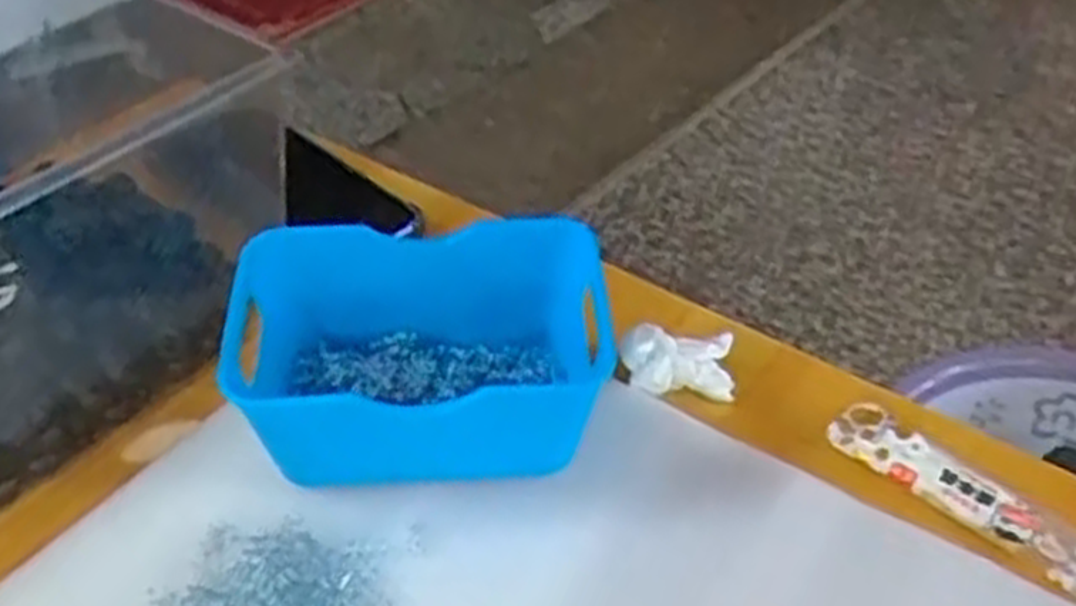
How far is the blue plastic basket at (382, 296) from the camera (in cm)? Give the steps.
Edges: (218, 359), (615, 344)
Actual size ~ 16.8 cm
Size in the image = sqrt((615 - 218)**2 + (359 - 344)**2) = 397 px
Focal length ~ 1110 px
Distance from the camera = focal length * actual size / size in the image = 1110 * 16.8 / 397 = 47.0 cm
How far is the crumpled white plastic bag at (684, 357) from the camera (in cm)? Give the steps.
Edges: (621, 362), (730, 374)
Actual size ~ 5.1 cm
Size in the image = sqrt((730 - 621)**2 + (374 - 362)**2) = 110 px
Distance from the camera = focal length * actual size / size in the image = 1110 * 5.1 / 110 = 51.5 cm
